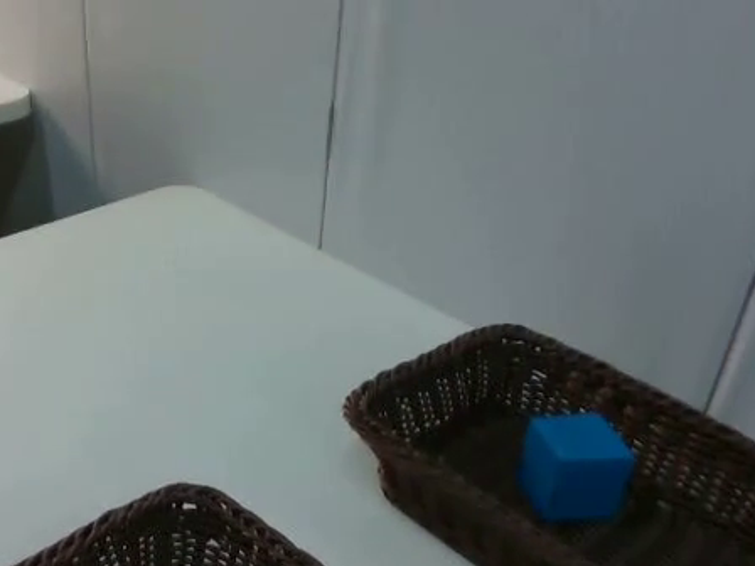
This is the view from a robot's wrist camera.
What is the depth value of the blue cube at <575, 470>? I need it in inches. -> about 25.3 in
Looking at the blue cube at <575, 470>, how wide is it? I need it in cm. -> about 6.9 cm
